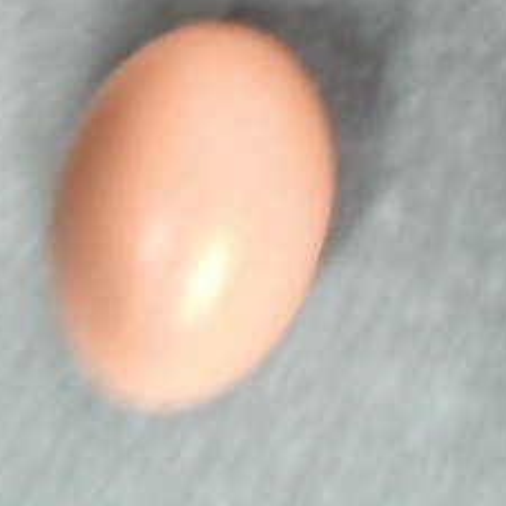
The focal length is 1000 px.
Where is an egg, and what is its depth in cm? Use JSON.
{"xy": [195, 195], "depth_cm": 14.6}
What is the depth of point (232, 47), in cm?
15.1
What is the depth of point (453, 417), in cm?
17.5
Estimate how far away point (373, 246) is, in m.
0.176
